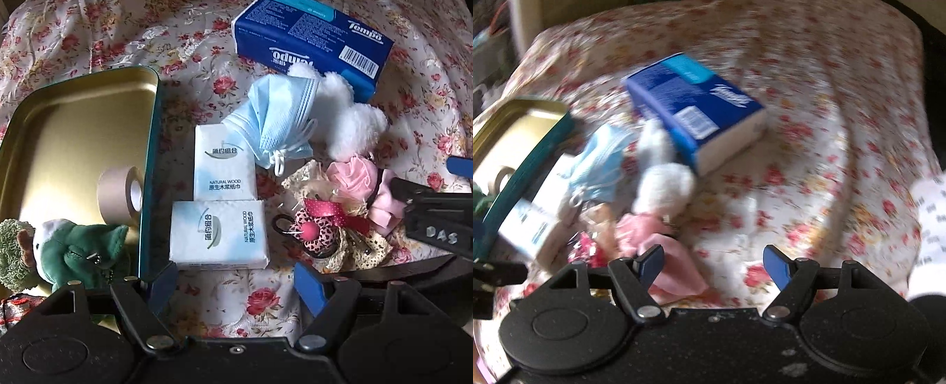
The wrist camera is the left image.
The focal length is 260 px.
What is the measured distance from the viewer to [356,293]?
8.5 cm

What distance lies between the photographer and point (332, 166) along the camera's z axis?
22.0cm

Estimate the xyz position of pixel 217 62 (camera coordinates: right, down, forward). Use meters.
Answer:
(-0.022, -0.153, 0.278)

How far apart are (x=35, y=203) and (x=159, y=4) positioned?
0.324 m

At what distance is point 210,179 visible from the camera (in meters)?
0.213

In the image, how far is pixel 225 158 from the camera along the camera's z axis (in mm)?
217

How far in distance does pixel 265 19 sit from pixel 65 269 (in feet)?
0.927

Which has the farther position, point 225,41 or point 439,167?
point 225,41

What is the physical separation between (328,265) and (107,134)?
0.253 metres

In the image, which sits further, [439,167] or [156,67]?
[156,67]

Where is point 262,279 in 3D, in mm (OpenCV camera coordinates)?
(21, 71, 202)

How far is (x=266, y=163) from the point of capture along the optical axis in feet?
0.715

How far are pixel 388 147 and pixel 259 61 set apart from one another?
0.570 feet

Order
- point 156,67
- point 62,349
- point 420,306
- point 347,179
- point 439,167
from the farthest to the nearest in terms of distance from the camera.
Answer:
point 156,67 > point 439,167 > point 347,179 > point 420,306 > point 62,349

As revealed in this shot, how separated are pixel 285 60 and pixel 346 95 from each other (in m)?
0.080

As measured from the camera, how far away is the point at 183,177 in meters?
0.243

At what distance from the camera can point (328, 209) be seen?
197 mm

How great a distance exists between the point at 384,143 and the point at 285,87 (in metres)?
0.131

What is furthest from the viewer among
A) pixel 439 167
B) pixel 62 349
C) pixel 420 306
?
pixel 439 167

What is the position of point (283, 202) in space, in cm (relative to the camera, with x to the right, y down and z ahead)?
(4.1, 0.9, 22.4)

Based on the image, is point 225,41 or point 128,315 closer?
point 128,315

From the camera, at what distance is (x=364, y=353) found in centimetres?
4.9

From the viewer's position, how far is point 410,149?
0.238 meters
